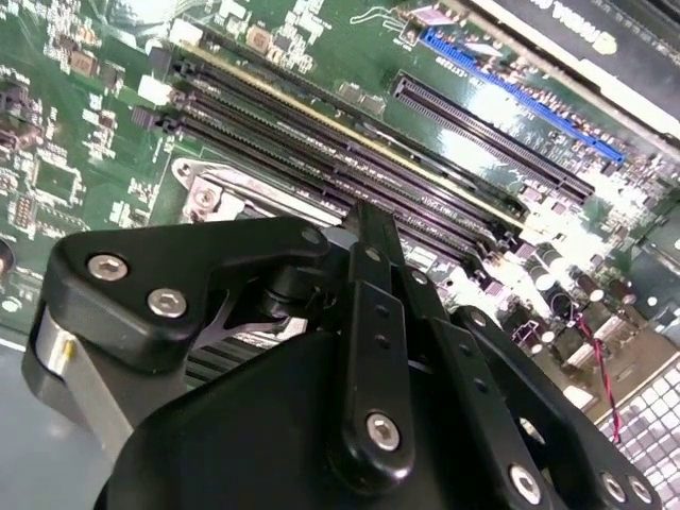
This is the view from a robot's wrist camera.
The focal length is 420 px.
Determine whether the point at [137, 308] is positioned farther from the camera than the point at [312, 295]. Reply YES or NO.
NO.
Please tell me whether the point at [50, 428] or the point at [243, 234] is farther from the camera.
The point at [50, 428].
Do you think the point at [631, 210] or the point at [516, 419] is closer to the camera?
The point at [516, 419].
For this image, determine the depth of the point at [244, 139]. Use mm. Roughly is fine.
Approximately 160mm.
